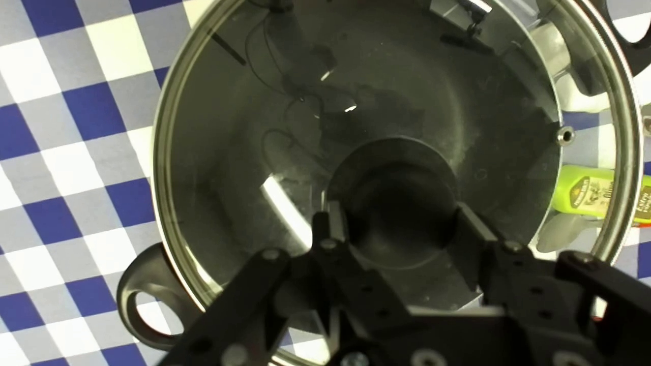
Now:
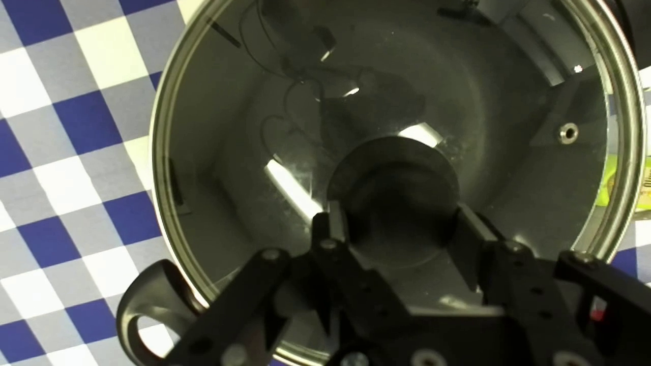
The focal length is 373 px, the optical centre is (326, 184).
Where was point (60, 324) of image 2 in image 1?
[59, 297]
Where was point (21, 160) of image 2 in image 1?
[30, 143]
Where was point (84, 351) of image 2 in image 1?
[81, 323]
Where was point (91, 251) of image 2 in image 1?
[92, 231]
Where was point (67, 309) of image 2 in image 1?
[67, 284]
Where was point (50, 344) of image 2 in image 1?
[49, 315]
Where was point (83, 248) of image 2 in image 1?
[84, 228]
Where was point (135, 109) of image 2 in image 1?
[139, 101]
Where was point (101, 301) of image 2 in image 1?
[100, 278]
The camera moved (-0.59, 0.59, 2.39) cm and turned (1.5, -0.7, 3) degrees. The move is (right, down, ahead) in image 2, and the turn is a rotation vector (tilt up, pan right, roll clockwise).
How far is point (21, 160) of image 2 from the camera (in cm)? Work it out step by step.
Match in image 1: (30, 143)
Lens distortion: small
Without the rotation = (30, 143) rotated by (-1.5, 0.7, -3) degrees = (36, 168)
Parallax in x = 36 - 21 = 15 px
Pixels from centre = 36 - 326 = -290 px
Depth = (focal length * move right - pixels from centre * move ahead) / parallax = (373 * (-0.59) - (-290) * 2.39) / 15 = (-220.07 - (-693.1)) / 15 = 473.03 / 15 = 31.5 cm
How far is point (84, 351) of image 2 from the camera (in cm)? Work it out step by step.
Match in image 1: (81, 323)
Lens distortion: small
Without the rotation = (81, 323) rotated by (-1.5, 0.7, -3) degrees = (93, 346)
Parallax in x = 93 - 84 = 9 px, too small to triangulate
Estimated depth ≈ 37.0 cm
